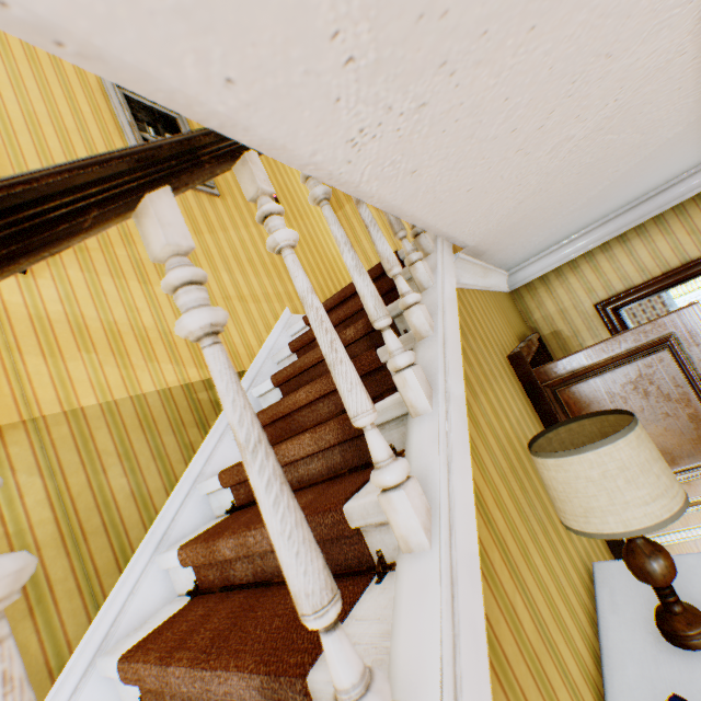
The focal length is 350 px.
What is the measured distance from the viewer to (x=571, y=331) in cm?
405

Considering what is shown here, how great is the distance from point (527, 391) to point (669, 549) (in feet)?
4.56

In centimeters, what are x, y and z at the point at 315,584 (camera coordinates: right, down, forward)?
(-5, 36, 54)

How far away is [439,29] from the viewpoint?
0.68 m

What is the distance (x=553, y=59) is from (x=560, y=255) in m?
3.52

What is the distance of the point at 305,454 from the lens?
1.62 meters

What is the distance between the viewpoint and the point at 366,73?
2.31 feet

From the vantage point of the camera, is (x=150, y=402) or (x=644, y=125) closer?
(x=644, y=125)

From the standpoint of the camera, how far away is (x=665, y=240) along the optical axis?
3529 mm

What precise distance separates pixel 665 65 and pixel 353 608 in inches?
79.9

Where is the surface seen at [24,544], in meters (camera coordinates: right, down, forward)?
(-1.38, 0.83, 1.49)

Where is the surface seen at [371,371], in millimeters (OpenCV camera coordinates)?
(109, 109, 1789)

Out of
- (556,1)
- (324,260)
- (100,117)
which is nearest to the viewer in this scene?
(556,1)

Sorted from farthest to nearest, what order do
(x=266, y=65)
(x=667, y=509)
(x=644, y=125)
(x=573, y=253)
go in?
(x=573, y=253) > (x=644, y=125) > (x=667, y=509) > (x=266, y=65)

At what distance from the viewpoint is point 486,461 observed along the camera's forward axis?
1.36 metres

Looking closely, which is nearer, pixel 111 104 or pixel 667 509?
pixel 667 509

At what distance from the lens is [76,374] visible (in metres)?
1.91

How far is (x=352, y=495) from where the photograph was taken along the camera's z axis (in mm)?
1180

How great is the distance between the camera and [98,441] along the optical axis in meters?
1.85

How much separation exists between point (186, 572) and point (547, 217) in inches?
123

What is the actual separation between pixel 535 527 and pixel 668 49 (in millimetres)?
1746

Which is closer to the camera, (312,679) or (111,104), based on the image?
(312,679)

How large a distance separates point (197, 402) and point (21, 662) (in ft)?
7.19
